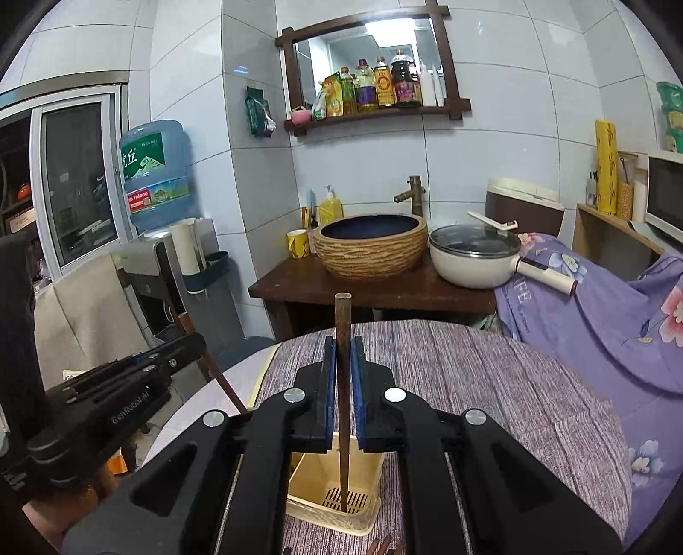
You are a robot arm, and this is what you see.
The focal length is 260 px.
The z-distance from the camera to the point at (330, 214) is 43.2 in.
Out of the point at (203, 126) and the point at (246, 322), closest to the camera is the point at (203, 126).
Seen from the camera, the point at (410, 65) lies at a depth of 27.8 in.
Looking at the point at (285, 270) and the point at (141, 203), the camera sits closer to the point at (141, 203).
The distance between the lens and the point at (454, 199) is 38.1 in.
The distance separating the point at (410, 65) and the point at (454, 199) is roughly 22.3 in.
The direct distance between the point at (203, 126) and the point at (285, 270) works out to 25.3 in.
